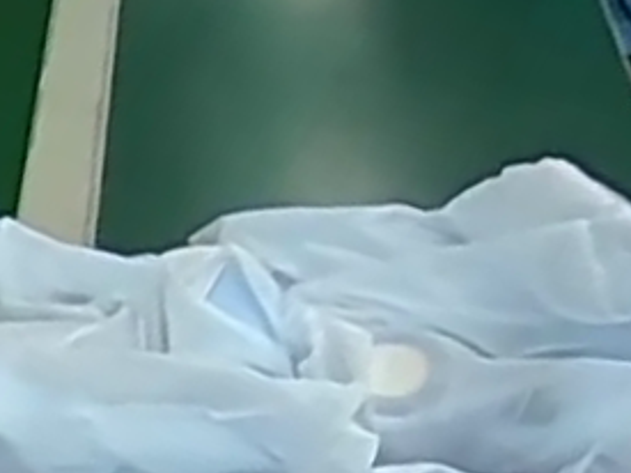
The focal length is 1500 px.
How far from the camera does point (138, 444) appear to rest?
54.5 cm

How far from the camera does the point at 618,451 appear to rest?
0.532 m

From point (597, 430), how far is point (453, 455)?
5.8cm

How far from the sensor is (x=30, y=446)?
53.4 centimetres

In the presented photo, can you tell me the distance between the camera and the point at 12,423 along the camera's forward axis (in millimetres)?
540

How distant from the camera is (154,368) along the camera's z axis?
559 mm

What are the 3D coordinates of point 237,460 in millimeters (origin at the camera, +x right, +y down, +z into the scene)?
(-29, 82, 548)

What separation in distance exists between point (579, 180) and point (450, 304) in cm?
8.9

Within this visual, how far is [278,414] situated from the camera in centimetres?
55.0

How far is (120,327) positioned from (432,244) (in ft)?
0.451

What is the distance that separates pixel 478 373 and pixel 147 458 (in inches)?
5.28

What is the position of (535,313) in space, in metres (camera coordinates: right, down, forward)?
(0.084, 0.030, 0.592)

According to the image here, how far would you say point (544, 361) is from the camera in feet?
1.937

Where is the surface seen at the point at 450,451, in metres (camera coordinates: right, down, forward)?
(0.050, 0.080, 0.565)

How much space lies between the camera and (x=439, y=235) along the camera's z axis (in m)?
0.647

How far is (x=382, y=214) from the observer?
2.173 feet
